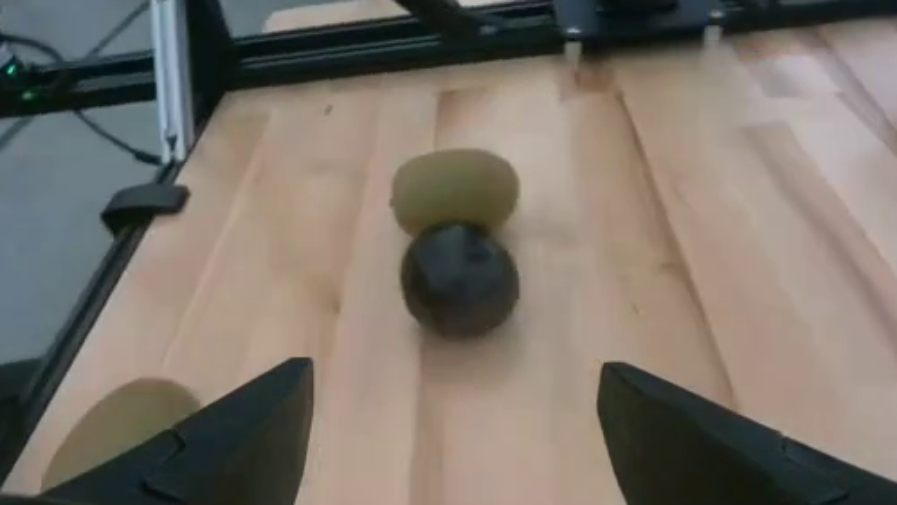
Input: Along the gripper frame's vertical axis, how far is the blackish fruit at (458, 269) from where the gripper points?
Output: down 0.033 m
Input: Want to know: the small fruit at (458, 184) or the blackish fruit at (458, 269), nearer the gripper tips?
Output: the blackish fruit
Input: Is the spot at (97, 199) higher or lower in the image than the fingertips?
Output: higher
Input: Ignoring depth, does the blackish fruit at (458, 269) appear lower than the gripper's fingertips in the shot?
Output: no
